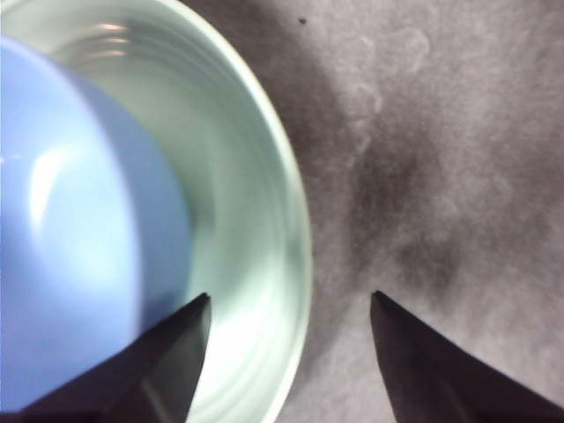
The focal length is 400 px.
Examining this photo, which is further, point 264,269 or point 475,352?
point 264,269

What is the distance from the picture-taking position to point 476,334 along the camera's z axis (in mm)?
128

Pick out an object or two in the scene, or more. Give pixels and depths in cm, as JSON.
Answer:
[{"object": "dark mottled desk", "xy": [458, 132], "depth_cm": 12.6}]

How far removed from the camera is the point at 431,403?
0.08 m

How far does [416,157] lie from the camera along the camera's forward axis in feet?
0.43

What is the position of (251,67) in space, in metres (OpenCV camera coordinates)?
(-0.014, -0.054, 0.151)

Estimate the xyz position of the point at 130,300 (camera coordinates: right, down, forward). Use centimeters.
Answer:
(-3.7, 2.1, 9.2)

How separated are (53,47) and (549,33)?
7.19 inches

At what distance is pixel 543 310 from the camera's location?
0.12m

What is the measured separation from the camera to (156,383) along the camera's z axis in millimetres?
84

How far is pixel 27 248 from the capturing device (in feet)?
0.46

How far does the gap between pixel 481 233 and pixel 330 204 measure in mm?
50

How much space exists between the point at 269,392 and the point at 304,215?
61 millimetres

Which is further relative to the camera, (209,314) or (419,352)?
(209,314)

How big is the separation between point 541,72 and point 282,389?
0.12 metres

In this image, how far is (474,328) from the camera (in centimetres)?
12.8

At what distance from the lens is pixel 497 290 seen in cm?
12.5

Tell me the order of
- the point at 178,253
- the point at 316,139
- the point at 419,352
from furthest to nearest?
the point at 316,139
the point at 178,253
the point at 419,352
